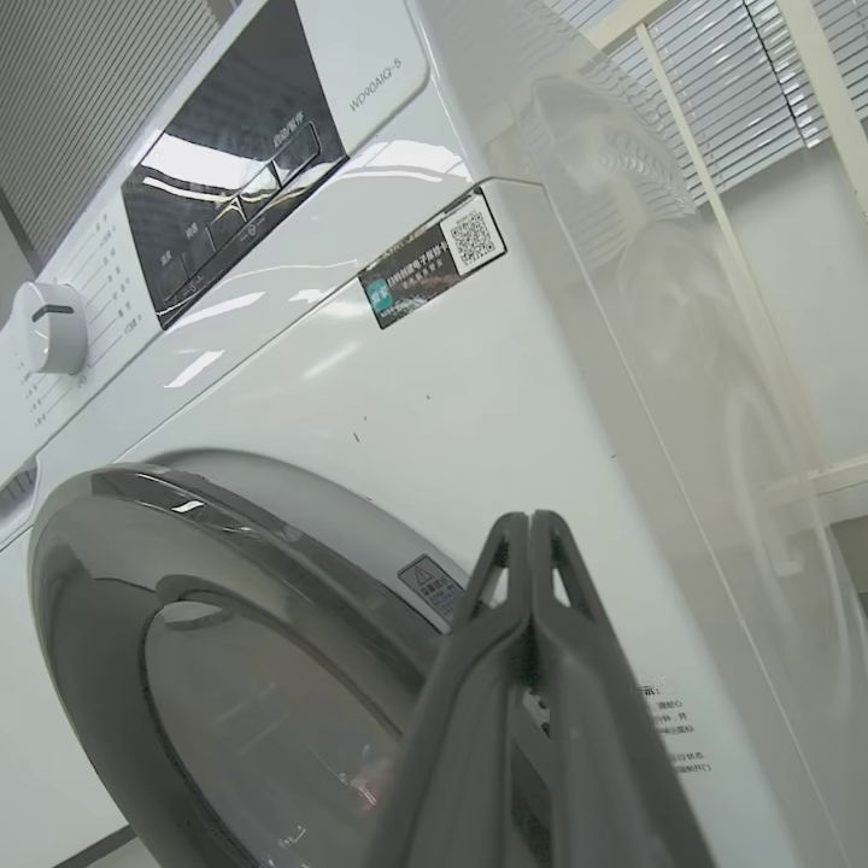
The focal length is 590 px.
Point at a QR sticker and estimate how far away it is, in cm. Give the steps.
Position in the image: (476, 245)
Edges: (459, 209), (483, 262)
Size in the image = sqrt((483 - 459)**2 + (262 - 209)**2) = 58 px
Physical size ~ 2.0 cm
Distance = focal length * physical size / size in the image = 590 * 2.0 / 58 = 20.3 cm
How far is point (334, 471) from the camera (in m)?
0.263
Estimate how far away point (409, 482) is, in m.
0.248
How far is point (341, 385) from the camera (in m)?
0.249
